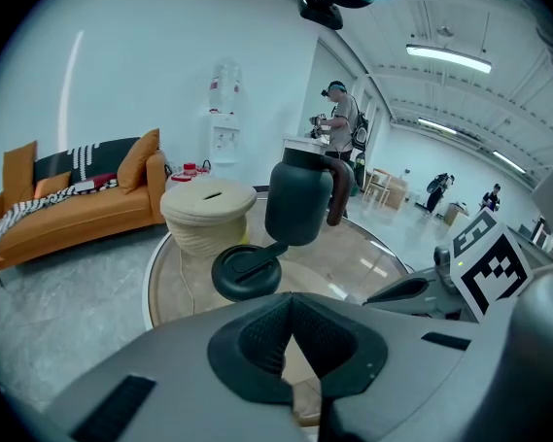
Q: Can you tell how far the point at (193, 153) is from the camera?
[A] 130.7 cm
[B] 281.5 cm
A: A
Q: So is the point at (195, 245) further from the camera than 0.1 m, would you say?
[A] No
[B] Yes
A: B
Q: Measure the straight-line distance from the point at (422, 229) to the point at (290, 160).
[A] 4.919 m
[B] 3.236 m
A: B
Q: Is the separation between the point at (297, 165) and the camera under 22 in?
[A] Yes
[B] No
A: A
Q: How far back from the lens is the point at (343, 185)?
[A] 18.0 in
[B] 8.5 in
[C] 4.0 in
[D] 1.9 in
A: B
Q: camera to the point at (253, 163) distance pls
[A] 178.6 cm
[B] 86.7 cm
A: A
